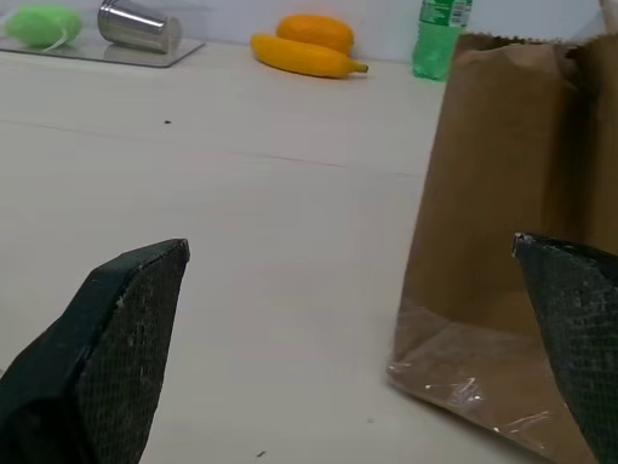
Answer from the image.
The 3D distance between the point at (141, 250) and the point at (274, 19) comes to 672 millimetres.
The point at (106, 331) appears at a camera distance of 65 millimetres.
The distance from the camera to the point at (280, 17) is 683 millimetres.
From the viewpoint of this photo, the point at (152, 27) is 578 millimetres away.
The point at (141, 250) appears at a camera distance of 91 millimetres.
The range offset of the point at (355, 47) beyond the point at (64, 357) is 642 millimetres.
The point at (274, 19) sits 685 millimetres from the camera.
